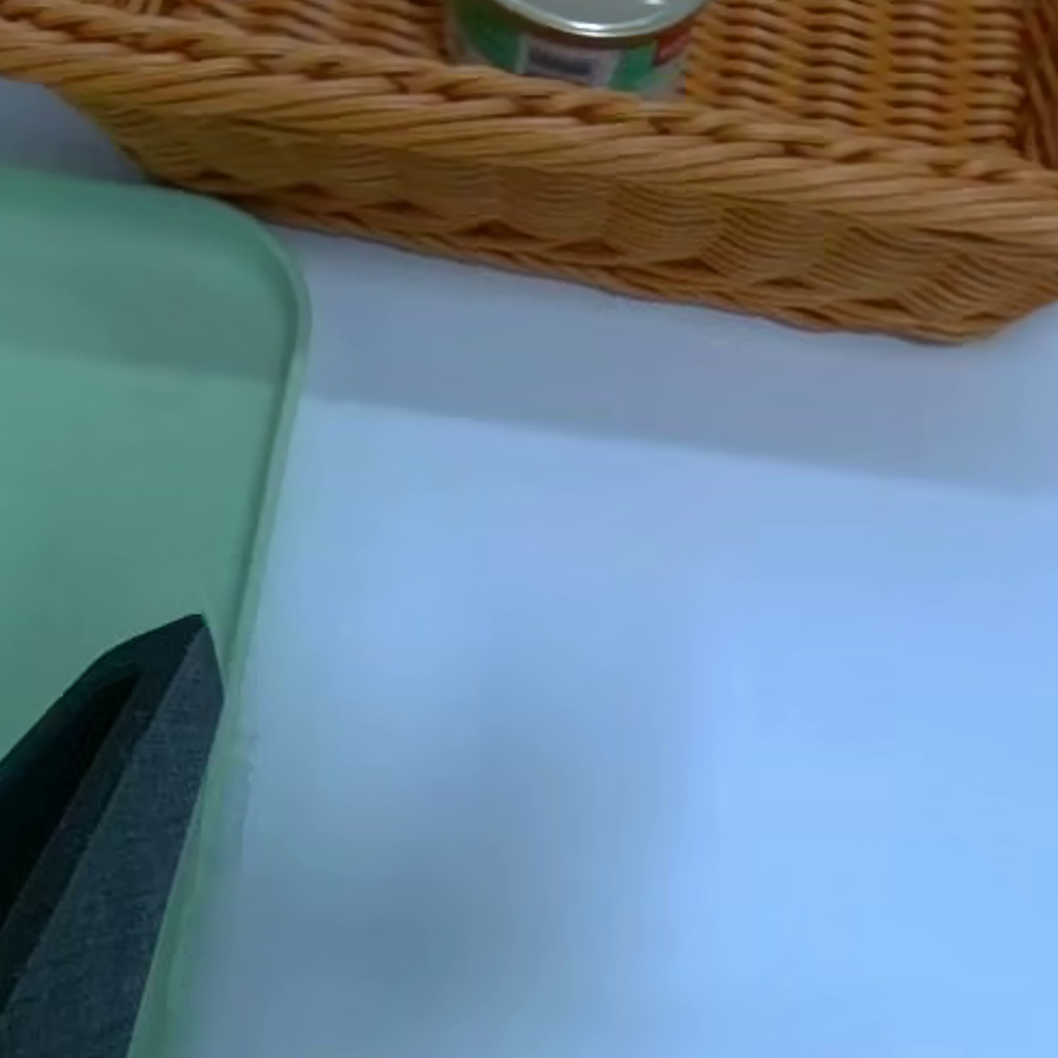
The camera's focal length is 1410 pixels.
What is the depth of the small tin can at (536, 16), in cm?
32.5
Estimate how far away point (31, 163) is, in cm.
33.6
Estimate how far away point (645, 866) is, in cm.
30.1
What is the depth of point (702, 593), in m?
0.324
